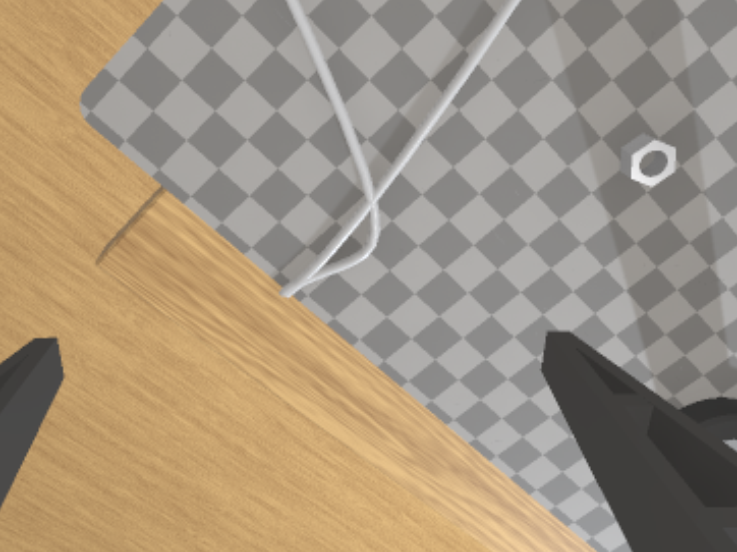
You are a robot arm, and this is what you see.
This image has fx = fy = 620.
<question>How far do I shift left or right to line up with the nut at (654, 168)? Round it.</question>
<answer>Approximately 21 cm right.</answer>
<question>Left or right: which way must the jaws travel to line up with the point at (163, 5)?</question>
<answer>Left!</answer>
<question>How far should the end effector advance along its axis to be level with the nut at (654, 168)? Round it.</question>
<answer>It's 24 cm.</answer>
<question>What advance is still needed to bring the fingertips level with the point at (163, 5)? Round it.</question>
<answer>Roughly 24 cm ahead of the tips.</answer>
